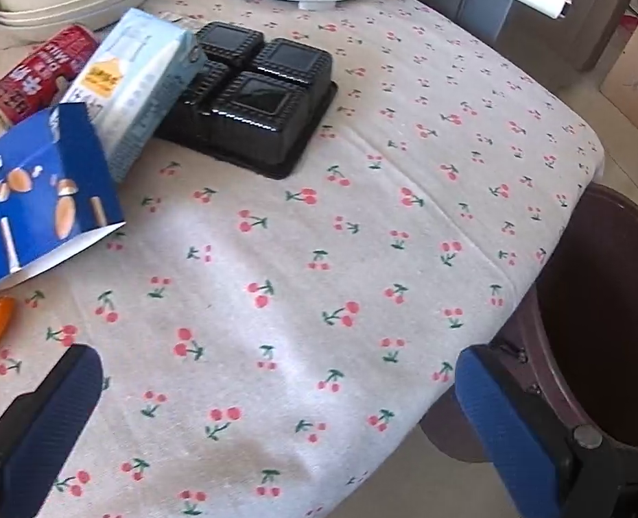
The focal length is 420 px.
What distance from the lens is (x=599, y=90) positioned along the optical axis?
1053 millimetres

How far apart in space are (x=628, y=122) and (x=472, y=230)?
47.96 inches

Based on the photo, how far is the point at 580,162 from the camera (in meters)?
0.310

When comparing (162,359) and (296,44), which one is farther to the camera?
(296,44)

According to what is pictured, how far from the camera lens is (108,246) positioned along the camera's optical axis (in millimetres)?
209

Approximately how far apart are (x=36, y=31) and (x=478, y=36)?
54.6cm

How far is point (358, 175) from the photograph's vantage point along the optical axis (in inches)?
10.08

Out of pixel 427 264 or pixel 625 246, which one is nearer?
pixel 427 264

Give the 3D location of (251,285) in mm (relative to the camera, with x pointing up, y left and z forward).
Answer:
(-13, 33, 206)

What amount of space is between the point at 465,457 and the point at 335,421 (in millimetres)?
375

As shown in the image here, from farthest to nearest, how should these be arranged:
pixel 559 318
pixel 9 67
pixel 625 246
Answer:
pixel 559 318
pixel 625 246
pixel 9 67

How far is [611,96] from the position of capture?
102.0 cm

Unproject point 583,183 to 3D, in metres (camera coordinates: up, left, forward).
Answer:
(0.058, -0.222, 0.298)

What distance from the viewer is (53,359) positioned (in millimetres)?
173

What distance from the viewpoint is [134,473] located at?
0.157 meters

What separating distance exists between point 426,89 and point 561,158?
131 mm

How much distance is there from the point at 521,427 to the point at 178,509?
13.7 cm

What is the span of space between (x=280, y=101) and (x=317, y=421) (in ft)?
0.569

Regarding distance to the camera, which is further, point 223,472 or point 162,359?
point 162,359

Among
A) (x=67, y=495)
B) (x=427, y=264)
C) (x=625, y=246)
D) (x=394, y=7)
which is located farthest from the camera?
(x=394, y=7)

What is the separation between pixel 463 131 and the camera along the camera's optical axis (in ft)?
0.992

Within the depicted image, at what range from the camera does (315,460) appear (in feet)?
0.553

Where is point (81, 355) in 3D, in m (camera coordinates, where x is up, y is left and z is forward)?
(-0.026, 0.059, 0.093)
